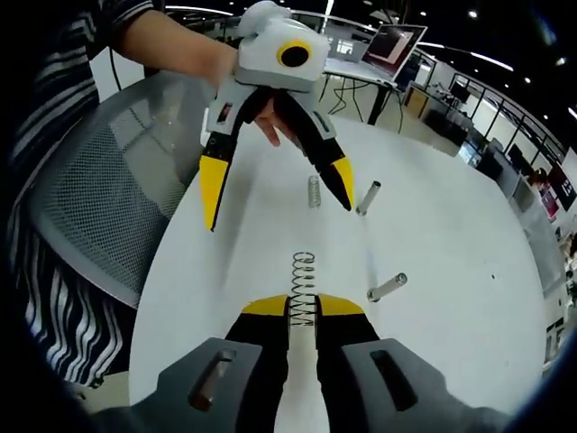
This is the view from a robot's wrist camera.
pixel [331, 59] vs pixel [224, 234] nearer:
pixel [224, 234]
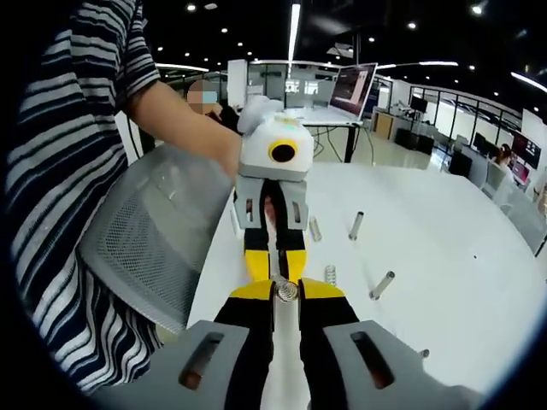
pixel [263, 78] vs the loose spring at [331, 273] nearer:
the loose spring at [331, 273]
